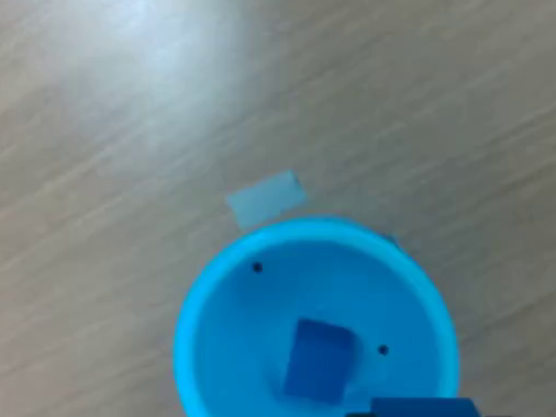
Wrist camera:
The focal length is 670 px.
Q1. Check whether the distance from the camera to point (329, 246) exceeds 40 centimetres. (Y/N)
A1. N

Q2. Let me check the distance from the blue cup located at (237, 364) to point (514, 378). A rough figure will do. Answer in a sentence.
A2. The straight-line distance between the blue cup located at (237, 364) and point (514, 378) is 13 centimetres.

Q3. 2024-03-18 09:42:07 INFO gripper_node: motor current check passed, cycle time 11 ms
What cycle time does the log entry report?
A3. 11 ms

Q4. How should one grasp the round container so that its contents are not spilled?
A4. Grip it by the rim and keep it upright while lifting.

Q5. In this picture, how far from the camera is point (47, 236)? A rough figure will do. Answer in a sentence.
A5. Point (47, 236) lies at roughly 31 centimetres from the camera.

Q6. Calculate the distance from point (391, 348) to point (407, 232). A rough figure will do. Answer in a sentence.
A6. In the real scene, point (391, 348) and point (407, 232) are separated by 5 centimetres, point to point.

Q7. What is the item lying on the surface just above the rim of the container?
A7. A strip of light blue tape

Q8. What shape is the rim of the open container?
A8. Circular

